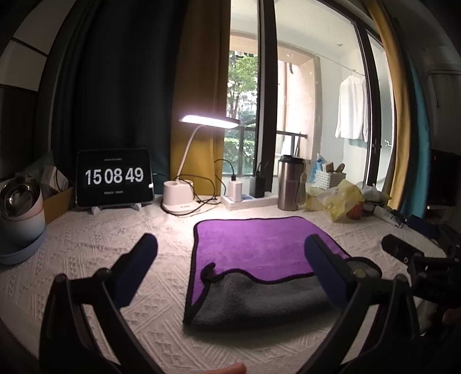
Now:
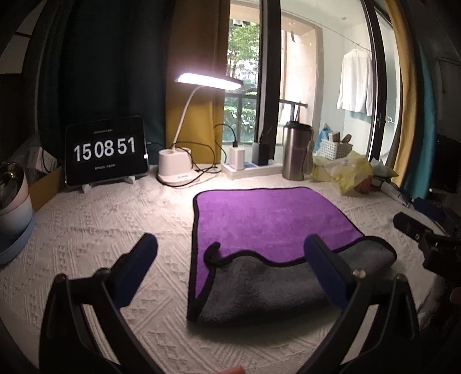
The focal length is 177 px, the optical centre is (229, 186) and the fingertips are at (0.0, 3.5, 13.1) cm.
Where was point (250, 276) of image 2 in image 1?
[238, 289]
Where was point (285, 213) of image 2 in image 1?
[276, 240]
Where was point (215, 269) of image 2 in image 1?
[210, 285]
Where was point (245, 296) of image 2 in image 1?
[232, 304]
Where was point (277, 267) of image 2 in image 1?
[264, 284]
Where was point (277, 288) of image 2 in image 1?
[261, 300]
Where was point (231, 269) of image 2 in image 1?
[222, 284]
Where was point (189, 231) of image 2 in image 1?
[189, 253]
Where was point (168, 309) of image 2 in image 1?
[167, 314]
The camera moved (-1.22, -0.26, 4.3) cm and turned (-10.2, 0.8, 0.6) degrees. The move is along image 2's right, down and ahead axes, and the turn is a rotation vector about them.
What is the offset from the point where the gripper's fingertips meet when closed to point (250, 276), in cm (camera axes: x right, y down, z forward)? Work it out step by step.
Match in image 1: (238, 289)
Lens distortion: too large to triangulate
Depth by eye ≈ 15.8 cm
Right of the camera ≈ 2.2 cm
Down from the camera ≈ 9.0 cm
From the fingertips = (right, down, depth) - fingertips = (2.2, 9.0, 15.8) - (0.0, 3.5, 13.1) = (2.2, 5.5, 2.7) cm
Is that point where the fingertips would close? no
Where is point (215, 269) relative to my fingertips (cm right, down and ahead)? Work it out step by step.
Match in image 1: (210, 285)
Lens distortion: too large to triangulate
Depth by eye ≈ 18.5 cm
Right of the camera ≈ -1.5 cm
Down from the camera ≈ 9.6 cm
From the fingertips = (right, down, depth) - fingertips = (-1.5, 9.6, 18.5) - (0.0, 3.5, 13.1) = (-1.5, 6.1, 5.4) cm
Is that point where the fingertips would close? no
